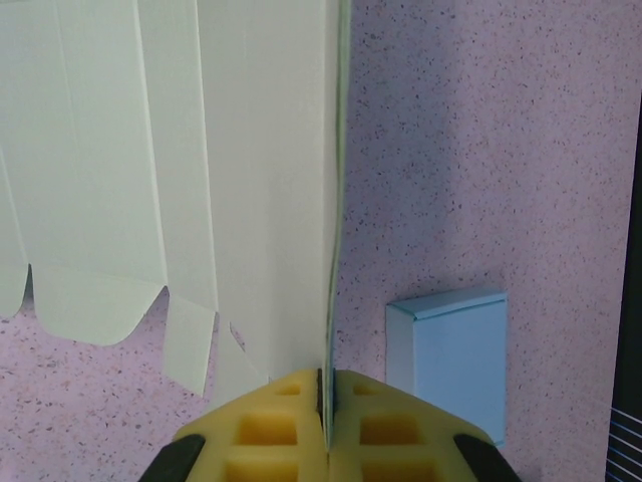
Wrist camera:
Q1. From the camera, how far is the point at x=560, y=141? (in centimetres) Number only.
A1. 41.2

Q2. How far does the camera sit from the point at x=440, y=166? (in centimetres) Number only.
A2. 36.3

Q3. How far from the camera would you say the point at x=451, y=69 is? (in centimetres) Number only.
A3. 35.5

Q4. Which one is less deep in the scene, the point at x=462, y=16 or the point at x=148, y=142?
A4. point at x=148, y=142

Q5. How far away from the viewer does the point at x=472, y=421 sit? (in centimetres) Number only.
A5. 36.1

